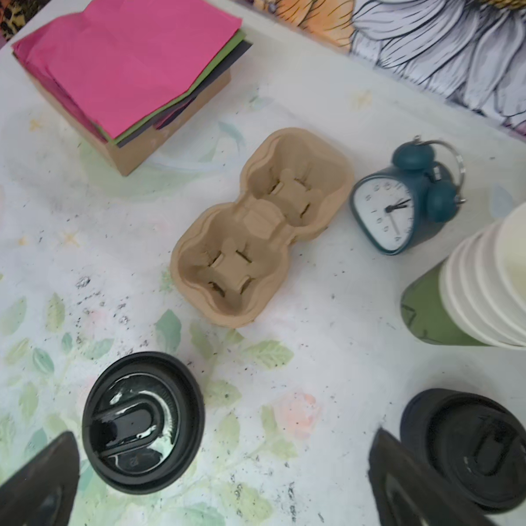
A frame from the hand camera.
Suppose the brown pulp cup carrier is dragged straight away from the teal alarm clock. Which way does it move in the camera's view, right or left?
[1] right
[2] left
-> [2] left
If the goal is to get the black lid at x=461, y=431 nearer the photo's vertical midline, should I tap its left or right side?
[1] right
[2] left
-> [1] right
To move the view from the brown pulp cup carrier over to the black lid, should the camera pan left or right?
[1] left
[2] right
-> [2] right
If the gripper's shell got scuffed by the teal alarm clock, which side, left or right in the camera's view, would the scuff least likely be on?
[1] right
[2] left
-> [2] left
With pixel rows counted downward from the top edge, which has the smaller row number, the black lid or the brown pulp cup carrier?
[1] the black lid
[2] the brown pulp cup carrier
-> [2] the brown pulp cup carrier
